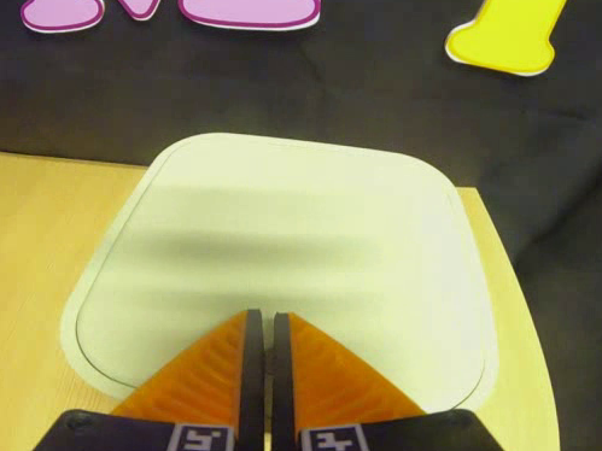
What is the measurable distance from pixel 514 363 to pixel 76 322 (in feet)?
1.590

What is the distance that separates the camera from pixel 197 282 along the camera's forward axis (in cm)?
18.3

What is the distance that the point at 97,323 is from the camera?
0.152 meters

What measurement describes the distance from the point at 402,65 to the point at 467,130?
166 millimetres

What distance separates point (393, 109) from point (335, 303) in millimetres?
369

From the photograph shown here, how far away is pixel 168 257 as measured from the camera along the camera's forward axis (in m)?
0.190

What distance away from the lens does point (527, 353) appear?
1.396 ft

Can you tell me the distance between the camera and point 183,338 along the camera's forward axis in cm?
15.7

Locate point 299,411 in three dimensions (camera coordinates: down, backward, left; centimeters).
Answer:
(5.4, -8.8, -0.1)

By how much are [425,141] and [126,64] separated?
1.392 ft

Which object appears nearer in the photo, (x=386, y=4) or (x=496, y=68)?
(x=386, y=4)

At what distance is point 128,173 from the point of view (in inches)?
24.01

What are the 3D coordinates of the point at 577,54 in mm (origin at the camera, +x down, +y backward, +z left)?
(-229, -367, -377)

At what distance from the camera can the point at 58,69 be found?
0.391 m

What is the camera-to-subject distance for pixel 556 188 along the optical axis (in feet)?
2.035

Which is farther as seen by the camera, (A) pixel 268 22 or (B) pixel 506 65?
(B) pixel 506 65

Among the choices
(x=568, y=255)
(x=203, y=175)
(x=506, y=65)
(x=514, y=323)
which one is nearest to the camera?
(x=203, y=175)

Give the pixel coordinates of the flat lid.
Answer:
[292, 244]
